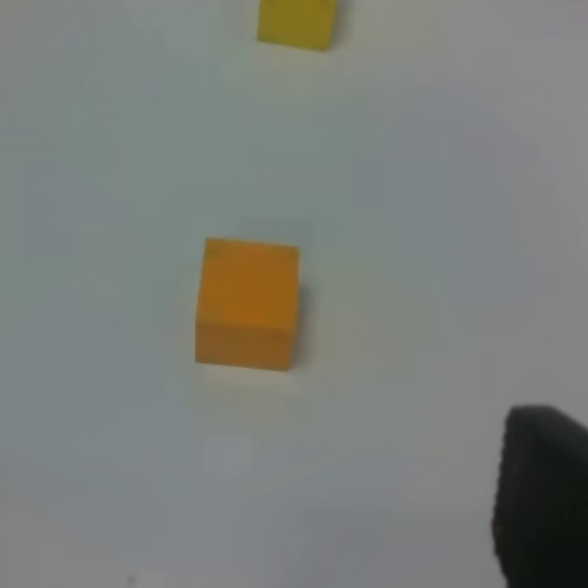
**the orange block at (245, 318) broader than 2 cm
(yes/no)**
Yes

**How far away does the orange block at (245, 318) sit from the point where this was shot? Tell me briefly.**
The range from the camera to the orange block at (245, 318) is 35.3 cm.

